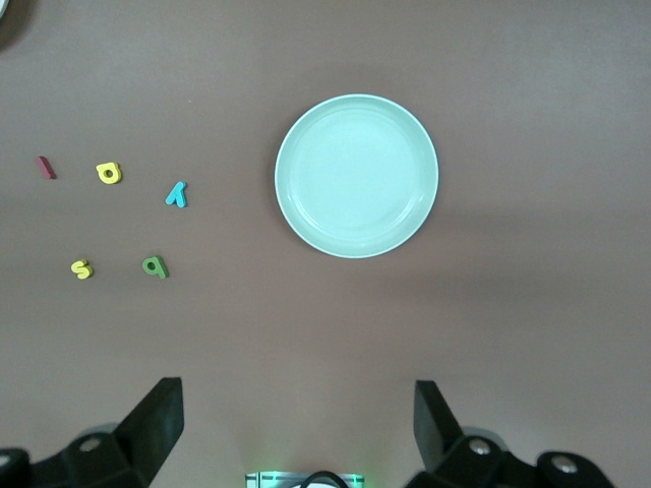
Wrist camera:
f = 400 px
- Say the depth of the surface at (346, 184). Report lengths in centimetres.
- 49.9 centimetres
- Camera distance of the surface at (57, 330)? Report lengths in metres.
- 0.563 metres
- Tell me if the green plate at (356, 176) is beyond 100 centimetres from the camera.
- no
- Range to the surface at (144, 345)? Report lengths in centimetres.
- 57.3 centimetres
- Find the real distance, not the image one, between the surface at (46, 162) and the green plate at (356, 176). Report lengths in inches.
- 15.3 inches
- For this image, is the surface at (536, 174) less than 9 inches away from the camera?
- no
